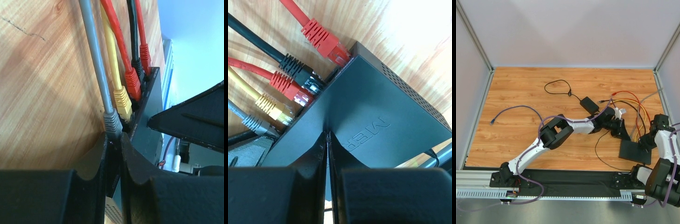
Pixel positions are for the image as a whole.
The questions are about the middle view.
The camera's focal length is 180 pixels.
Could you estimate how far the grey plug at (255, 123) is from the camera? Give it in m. 0.158 metres
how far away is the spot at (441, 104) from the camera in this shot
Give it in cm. 15.4 centimetres
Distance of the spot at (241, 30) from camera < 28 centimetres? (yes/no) Yes
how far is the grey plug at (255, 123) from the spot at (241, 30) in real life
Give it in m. 0.078 metres
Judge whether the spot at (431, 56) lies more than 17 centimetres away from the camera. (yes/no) No
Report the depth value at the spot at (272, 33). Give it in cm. 12.4 centimetres
